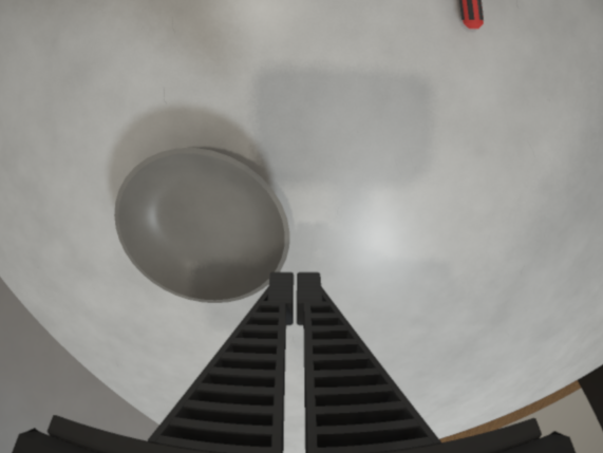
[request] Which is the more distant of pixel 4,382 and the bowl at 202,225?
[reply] I'd go with pixel 4,382.
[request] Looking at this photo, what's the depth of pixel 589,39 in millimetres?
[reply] I'd say 128 mm.
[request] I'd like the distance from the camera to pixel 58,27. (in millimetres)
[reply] Looks like 125 mm.
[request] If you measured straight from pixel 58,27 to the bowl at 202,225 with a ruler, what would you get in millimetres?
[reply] About 164 mm.
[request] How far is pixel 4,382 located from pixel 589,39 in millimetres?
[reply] About 830 mm.
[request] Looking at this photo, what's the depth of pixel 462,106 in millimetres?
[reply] It's roughly 163 mm from the lens.
